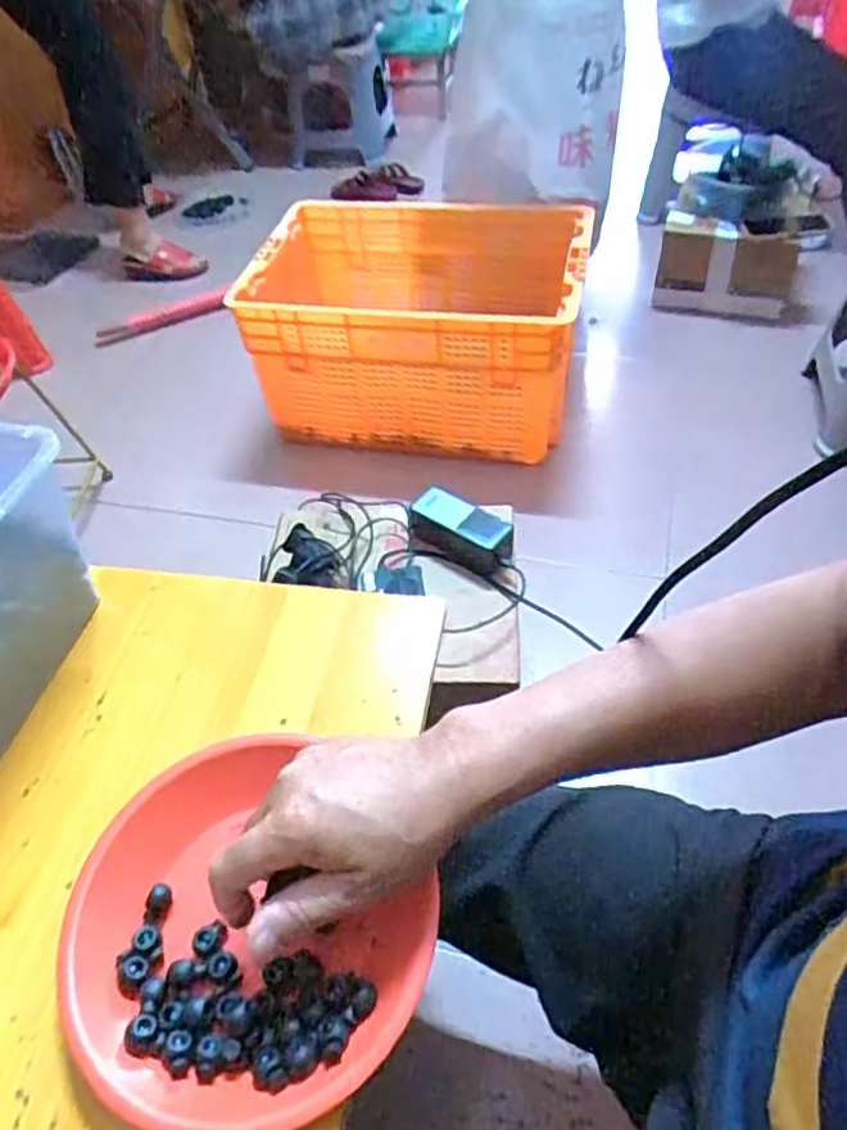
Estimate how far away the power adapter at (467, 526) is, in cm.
90.6
